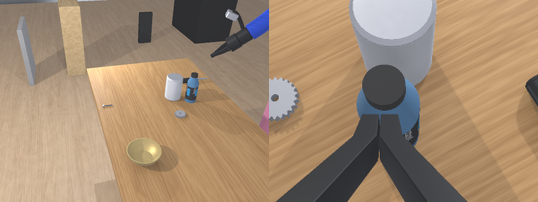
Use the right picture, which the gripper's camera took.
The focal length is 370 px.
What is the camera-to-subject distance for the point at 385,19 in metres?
0.307

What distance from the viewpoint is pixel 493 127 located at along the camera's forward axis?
0.387m

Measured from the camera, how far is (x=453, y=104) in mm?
396

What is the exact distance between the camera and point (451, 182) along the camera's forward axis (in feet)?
1.216
